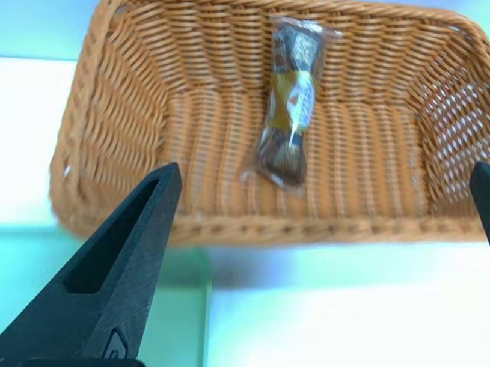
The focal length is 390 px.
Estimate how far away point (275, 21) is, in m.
0.300
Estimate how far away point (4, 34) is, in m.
0.329
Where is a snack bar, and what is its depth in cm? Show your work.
Location: (290, 105)
Opposite edges: (271, 181), (310, 20)
Size in the image = √((310 - 271)² + (181 - 20)²) = 166 px
True size ≈ 12.8 cm
Depth = focal length × true size / size in the image = 390 × 12.8 / 166 = 30.1 cm
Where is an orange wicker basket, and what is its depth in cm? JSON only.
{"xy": [143, 94], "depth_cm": 30.6}
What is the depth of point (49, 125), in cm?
32.7
